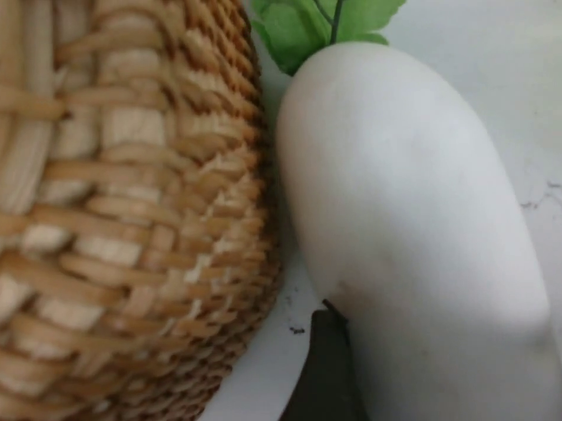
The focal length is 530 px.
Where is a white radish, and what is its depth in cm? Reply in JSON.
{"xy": [414, 232], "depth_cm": 10.6}
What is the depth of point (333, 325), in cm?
10.3
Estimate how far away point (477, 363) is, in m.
0.102
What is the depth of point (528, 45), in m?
0.169
